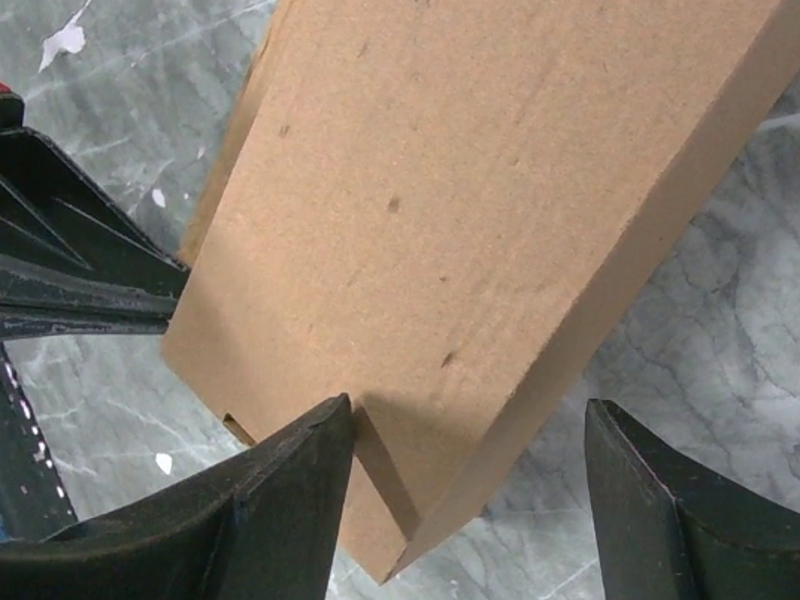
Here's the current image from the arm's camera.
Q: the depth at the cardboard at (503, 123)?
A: The depth of the cardboard at (503, 123) is 127 mm.
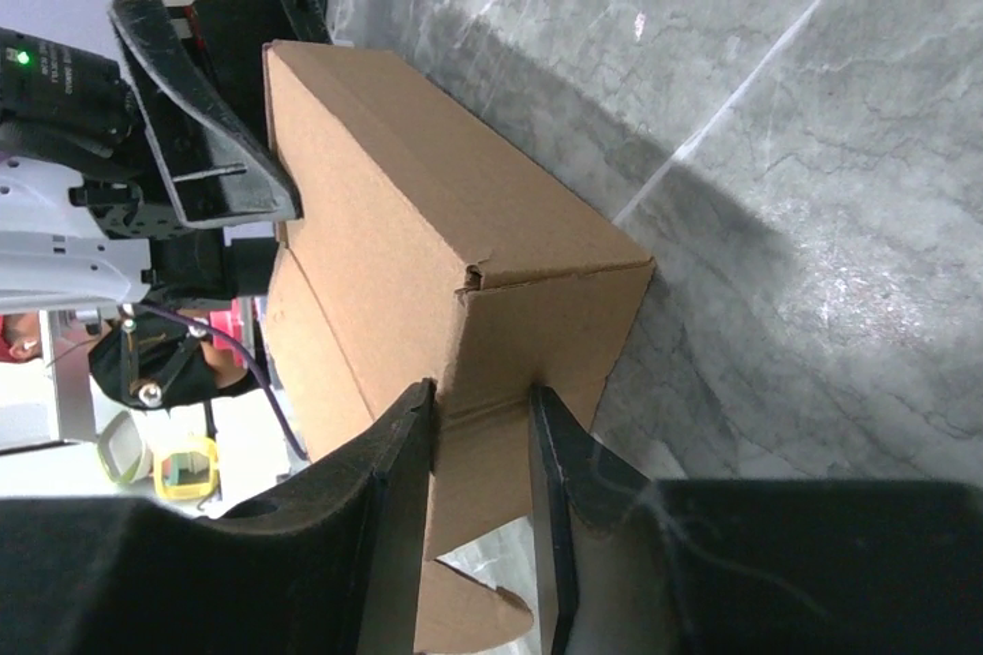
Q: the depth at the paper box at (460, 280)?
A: The depth of the paper box at (460, 280) is 121 mm.
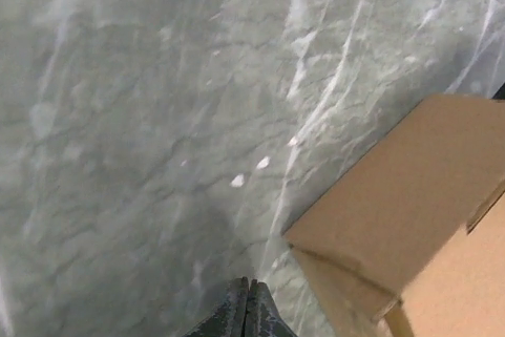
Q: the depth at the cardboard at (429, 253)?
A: The depth of the cardboard at (429, 253) is 126 mm.
